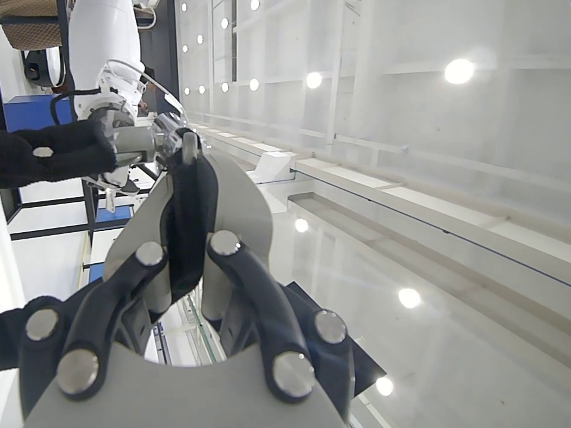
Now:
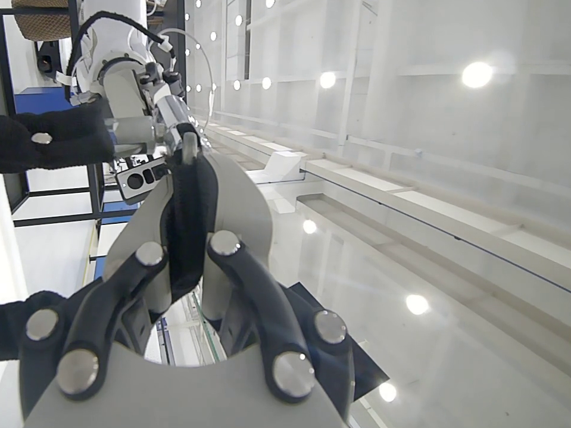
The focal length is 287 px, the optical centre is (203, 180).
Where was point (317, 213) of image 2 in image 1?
[308, 212]
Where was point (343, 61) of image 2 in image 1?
[329, 61]
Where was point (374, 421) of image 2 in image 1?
[373, 416]
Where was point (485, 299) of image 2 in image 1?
[475, 290]
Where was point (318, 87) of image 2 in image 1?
[304, 87]
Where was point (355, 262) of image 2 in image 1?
[348, 259]
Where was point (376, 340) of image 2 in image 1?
[371, 335]
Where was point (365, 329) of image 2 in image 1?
[360, 325]
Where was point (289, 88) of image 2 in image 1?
[277, 89]
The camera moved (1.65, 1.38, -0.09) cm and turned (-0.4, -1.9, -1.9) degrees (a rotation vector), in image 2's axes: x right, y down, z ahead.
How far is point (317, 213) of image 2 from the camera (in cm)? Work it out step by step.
In image 1: (308, 212)
Lens distortion: small
With the camera's turn undone = (308, 212) rotated by (0.4, 1.9, 1.9) degrees = (318, 214)
Parallax in x = 318 - 317 = 1 px, too small to triangulate
Depth ≈ 474.5 cm
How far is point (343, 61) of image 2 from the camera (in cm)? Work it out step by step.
In image 1: (329, 61)
Lens distortion: small
With the camera's turn undone = (329, 61) rotated by (0.4, 1.9, 1.9) degrees = (345, 61)
Parallax in x = 345 - 343 = 2 px, too small to triangulate
Depth ≈ 450.0 cm
